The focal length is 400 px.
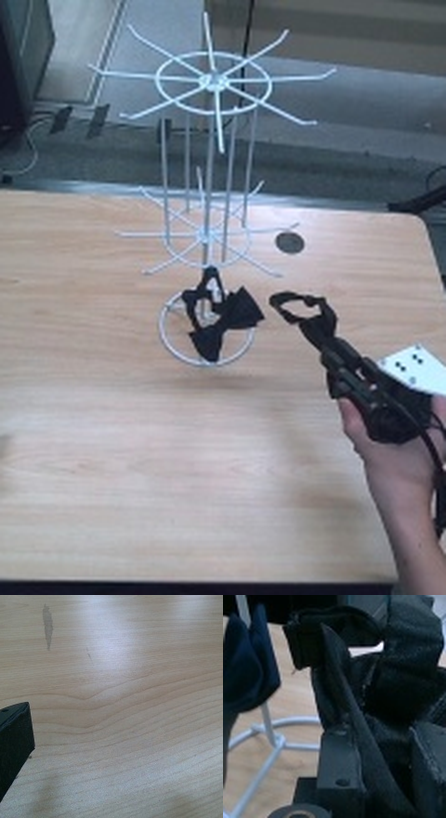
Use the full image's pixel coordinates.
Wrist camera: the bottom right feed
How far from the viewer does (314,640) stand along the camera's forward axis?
143 mm

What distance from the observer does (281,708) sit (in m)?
0.41

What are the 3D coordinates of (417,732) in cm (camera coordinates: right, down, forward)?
(2.1, 0.7, 10.2)

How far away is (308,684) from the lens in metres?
0.44

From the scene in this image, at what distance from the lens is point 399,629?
12.3 cm

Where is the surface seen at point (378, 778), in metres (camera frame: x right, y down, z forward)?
(0.010, 0.017, 0.091)

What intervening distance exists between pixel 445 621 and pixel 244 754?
2067 mm

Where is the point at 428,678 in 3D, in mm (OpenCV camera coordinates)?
(29, -8, 123)

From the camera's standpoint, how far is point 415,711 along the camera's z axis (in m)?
0.13

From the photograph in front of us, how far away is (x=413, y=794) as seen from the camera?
0.09 m

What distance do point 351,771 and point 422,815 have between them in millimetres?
20

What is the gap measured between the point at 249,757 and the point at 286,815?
0.28 m

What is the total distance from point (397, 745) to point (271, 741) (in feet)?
0.68

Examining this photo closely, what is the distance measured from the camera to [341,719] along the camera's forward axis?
12.1 cm

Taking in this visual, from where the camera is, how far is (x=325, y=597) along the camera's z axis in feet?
5.05

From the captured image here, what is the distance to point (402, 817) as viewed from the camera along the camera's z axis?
86 millimetres

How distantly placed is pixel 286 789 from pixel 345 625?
7.35 inches
